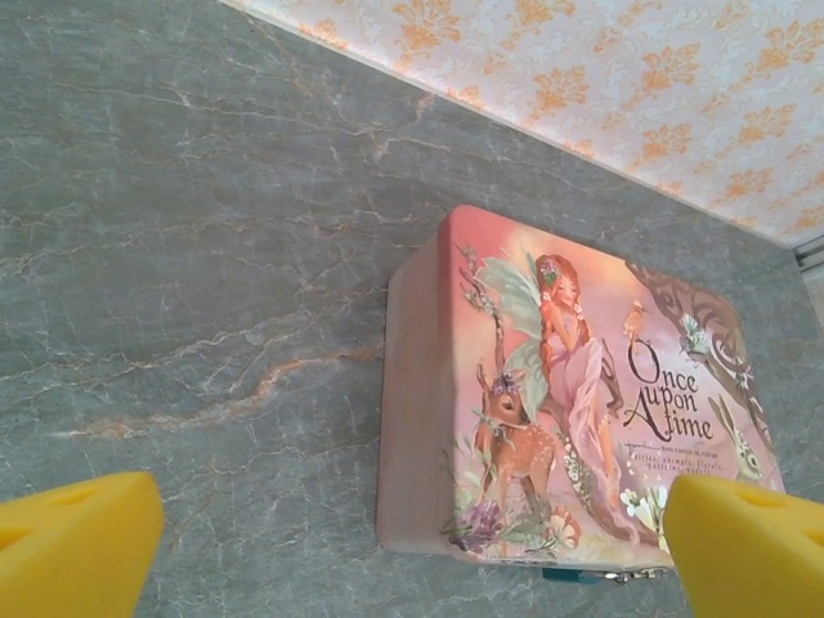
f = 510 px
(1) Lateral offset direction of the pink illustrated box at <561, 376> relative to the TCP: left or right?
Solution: right
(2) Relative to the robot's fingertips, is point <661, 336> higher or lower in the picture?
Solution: higher
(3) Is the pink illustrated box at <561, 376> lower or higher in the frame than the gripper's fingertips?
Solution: higher
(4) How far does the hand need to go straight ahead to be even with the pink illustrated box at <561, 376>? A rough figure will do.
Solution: about 0.15m
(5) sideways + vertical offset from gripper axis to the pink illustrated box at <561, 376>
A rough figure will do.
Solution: right 0.08m / down 0.07m
